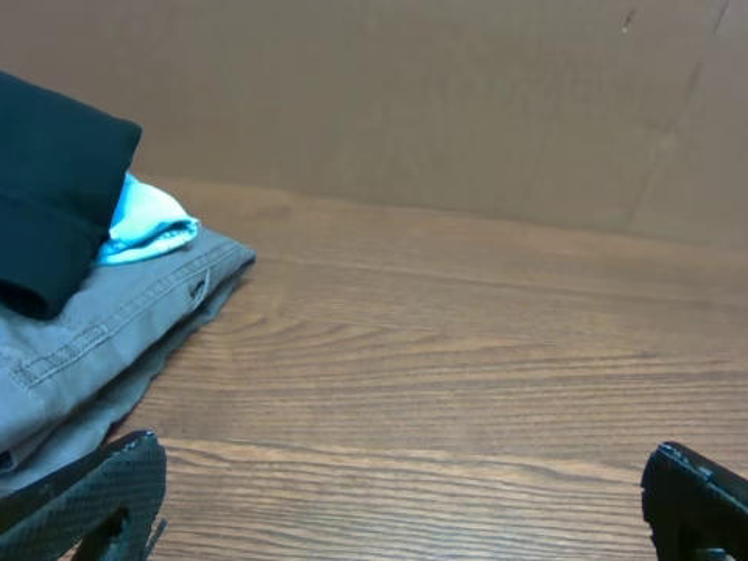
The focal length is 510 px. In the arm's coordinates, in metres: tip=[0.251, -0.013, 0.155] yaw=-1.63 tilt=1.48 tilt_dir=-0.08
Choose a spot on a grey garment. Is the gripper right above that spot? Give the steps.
Grey garment: at (7, 371)
Going straight down, the gripper lands: below the image
Offset right in the image ≈ -0.157 m
Offset up in the image ≈ 0.099 m
Image right, in the arm's axes = (cos(yaw), sin(yaw)) = (cos(-1.63), sin(-1.63)) = (-0.059, -0.998)
Image up, in the arm's axes = (-sin(yaw), cos(yaw)) = (0.998, -0.059)
Move = offset right * image right + offset up * image up = -0.157 * (-0.059, -0.998) + 0.099 * (0.998, -0.059) = (0.108, 0.151) m
Target = tip + move = (0.251, -0.013) + (0.108, 0.151) = (0.359, 0.138) m
Length of the move = sqrt(0.108^2 + 0.151^2) = 0.186 m
Lined up (within 0.02 m)? 0.186 >= 0.02, so no
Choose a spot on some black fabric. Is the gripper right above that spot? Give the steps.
Black fabric: at (21, 155)
Going straight down, the gripper lands: below the image
Offset right in the image ≈ -0.214 m
Offset up in the image ≈ 0.216 m
Image right, in the arm's axes = (cos(yaw), sin(yaw)) = (cos(-1.63), sin(-1.63)) = (-0.059, -0.998)
Image up, in the arm's axes = (-sin(yaw), cos(yaw)) = (0.998, -0.059)
Move = offset right * image right + offset up * image up = -0.214 * (-0.059, -0.998) + 0.216 * (0.998, -0.059) = (0.228, 0.201) m
Target = tip + move = (0.251, -0.013) + (0.228, 0.201) = (0.479, 0.188) m
Length of the move = sqrt(0.228^2 + 0.201^2) = 0.304 m
Lined up (within 0.02 m)? 0.304 >= 0.02, so no
